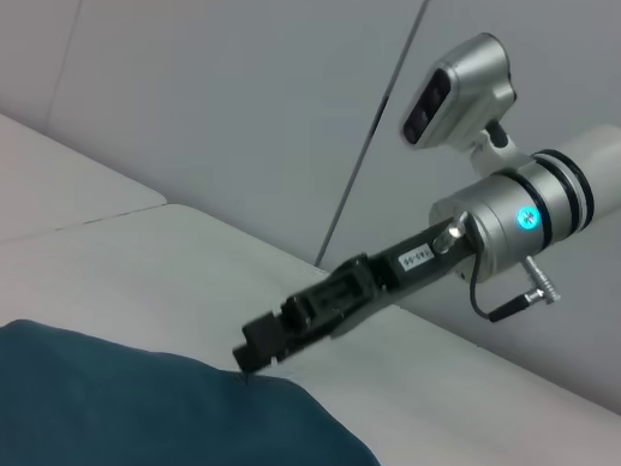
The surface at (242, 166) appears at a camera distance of 33.3 inches.
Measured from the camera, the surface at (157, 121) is 34.1 inches away.
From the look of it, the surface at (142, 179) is 34.8 inches from the camera.
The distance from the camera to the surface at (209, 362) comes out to 20.6 inches.
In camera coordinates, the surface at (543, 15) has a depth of 28.6 inches.
